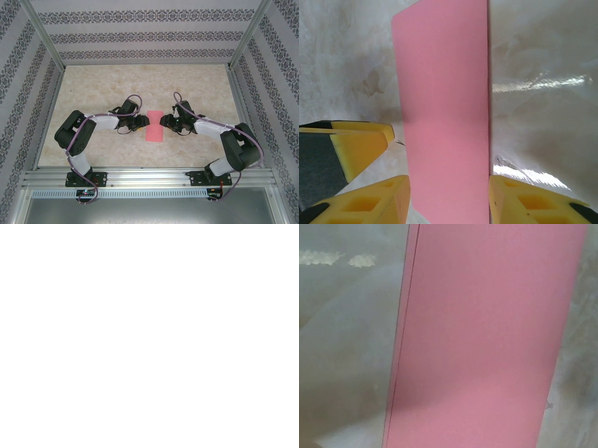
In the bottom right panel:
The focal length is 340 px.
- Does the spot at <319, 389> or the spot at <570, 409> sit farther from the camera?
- Comparing the spot at <570, 409> and the spot at <319, 389>, the more distant object is the spot at <570, 409>.
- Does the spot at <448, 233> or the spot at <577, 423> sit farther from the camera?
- Comparing the spot at <577, 423> and the spot at <448, 233>, the more distant object is the spot at <577, 423>.
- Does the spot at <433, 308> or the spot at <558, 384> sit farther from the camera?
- Comparing the spot at <558, 384> and the spot at <433, 308>, the more distant object is the spot at <558, 384>.
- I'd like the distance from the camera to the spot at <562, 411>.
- From the viewpoint of this photo, the spot at <562, 411> is 19.4 centimeters away.
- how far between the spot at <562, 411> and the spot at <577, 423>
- Between the spot at <562, 411> and the spot at <577, 423>, the distance is 2.9 centimeters.
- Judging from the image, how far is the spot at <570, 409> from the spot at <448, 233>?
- A string stretched from the spot at <570, 409> to the spot at <448, 233> would measure 14.3 centimeters.
